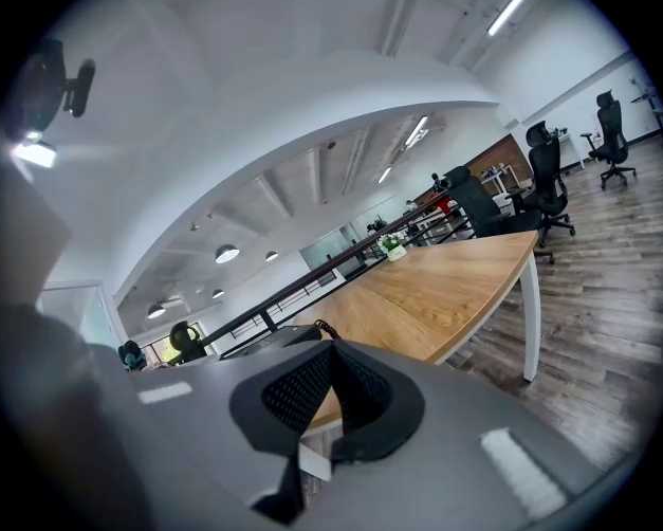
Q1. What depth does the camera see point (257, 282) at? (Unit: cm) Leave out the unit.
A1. 673.6

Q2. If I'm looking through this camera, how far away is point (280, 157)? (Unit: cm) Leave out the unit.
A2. 137.6

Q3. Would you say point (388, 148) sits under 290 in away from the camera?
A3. yes

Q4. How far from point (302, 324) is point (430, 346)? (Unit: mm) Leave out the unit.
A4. 735

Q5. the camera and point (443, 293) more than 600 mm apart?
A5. no

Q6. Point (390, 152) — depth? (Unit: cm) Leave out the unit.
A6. 477.4

